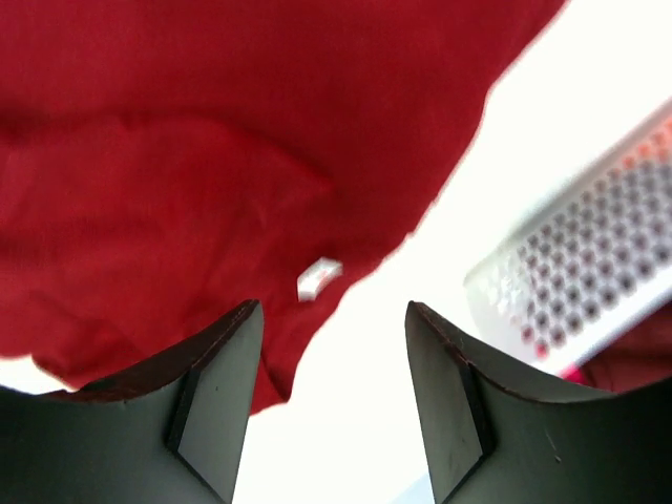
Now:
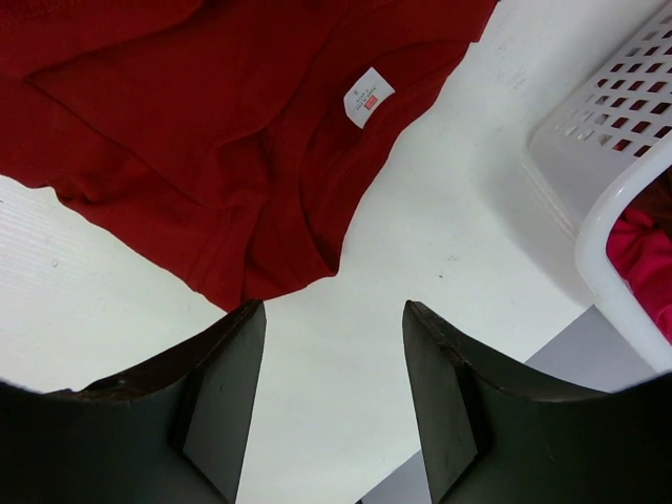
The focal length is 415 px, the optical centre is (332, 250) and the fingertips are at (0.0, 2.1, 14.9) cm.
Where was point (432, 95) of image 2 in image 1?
[375, 267]
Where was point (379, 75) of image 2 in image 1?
[328, 260]
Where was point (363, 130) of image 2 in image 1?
[315, 300]
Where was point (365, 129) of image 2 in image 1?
[317, 299]
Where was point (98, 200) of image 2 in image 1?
[72, 367]
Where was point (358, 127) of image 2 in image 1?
[310, 295]
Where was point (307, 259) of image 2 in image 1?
[261, 390]
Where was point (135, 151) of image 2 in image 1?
[111, 321]
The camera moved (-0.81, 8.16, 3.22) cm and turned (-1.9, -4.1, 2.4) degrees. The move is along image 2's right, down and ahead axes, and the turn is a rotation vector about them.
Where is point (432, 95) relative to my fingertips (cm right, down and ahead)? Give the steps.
Same point in image 1: (375, 267)
Lens distortion: small
Without the rotation = (375, 267) rotated by (1.9, 4.1, -2.4) degrees = (406, 251)
Parallax in y = 251 − 95 = 156 px
Pixels from centre = 251 − 250 = 1 px
Depth = (focal length × move down − pixels from centre × move ahead) ÷ parallax = (415 × 8.16 − 1 × 3.22) ÷ 156 = (3386.4 − 3.22) ÷ 156 = 3383.18 ÷ 156 = 21.7 cm
Right of the camera = (x − centre x) × depth ÷ focal length = (432 − 332) × 21.7 ÷ 415 = 5.2 cm
Down from the camera = (y − centre y) × depth ÷ focal length = (95 − 250) × 21.7 ÷ 415 = -8.1 cm
Offset = (right, down, depth) − fingertips = (5.2, -8.1, 21.7) − (0.0, 2.1, 14.9) = (5.2, -10.2, 6.8) cm
Between the fingers? no
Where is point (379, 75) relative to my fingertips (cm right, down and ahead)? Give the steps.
Same point in image 1: (328, 260)
Lens distortion: small
Without the rotation = (328, 260) rotated by (1.9, 4.1, -2.4) degrees = (358, 246)
Parallax in y = 246 − 75 = 171 px
Pixels from centre = 246 − 250 = -4 px
Depth = (focal length × move down − pixels from centre × move ahead) ÷ parallax = (415 × 8.16 − (-4) × 3.22) ÷ 171 = (3386.4 − (-12.88)) ÷ 171 = 3399.28 ÷ 171 = 19.9 cm
Right of the camera = (x − centre x) × depth ÷ focal length = (379 − 332) × 19.9 ÷ 415 = 2.3 cm
Down from the camera = (y − centre y) × depth ÷ focal length = (75 − 250) × 19.9 ÷ 415 = -8.4 cm
Offset = (right, down, depth) − fingertips = (2.3, -8.4, 19.9) − (0.0, 2.1, 14.9) = (2.3, -10.5, 5.0) cm
Between the fingers? no
